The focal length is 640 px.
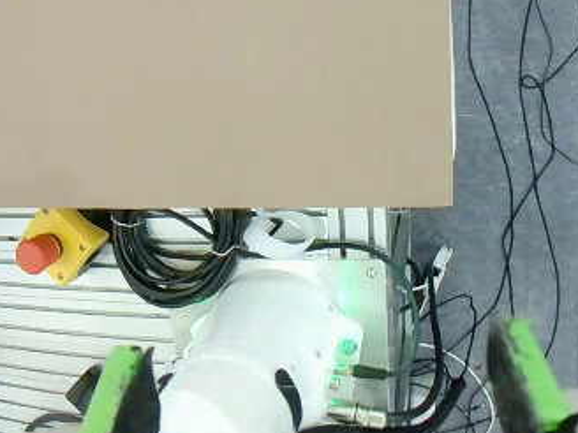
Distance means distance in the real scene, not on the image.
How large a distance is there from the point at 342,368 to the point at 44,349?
0.400m

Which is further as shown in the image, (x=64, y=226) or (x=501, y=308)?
(x=501, y=308)

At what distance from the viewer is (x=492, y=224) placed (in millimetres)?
1337

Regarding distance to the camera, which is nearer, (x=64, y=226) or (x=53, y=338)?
(x=64, y=226)

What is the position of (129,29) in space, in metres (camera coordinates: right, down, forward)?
(-0.131, -0.150, 0.491)

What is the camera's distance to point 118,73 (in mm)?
503

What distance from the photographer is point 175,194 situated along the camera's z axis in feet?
1.710

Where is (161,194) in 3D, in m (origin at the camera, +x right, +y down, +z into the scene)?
(-0.107, -0.018, 0.524)

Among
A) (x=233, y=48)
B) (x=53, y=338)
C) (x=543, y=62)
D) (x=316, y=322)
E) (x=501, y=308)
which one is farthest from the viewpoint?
(x=501, y=308)

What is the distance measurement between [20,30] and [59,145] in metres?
0.109

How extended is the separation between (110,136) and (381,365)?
352 millimetres

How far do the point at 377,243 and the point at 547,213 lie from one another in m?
0.833

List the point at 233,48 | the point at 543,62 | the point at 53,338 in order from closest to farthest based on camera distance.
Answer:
the point at 233,48, the point at 53,338, the point at 543,62

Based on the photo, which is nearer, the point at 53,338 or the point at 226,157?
the point at 226,157

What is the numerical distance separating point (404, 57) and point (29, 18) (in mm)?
324

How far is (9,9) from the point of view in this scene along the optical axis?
509mm

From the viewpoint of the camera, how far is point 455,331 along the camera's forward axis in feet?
4.652

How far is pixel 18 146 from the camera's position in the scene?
54.4cm

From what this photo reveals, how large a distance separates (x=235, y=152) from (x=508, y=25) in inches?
37.06

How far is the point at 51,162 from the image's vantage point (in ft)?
1.771

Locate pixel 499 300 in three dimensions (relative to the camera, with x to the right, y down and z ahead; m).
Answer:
(0.473, 0.194, 1.376)

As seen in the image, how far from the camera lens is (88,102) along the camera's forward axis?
1.694 ft

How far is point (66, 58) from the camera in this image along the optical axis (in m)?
0.510
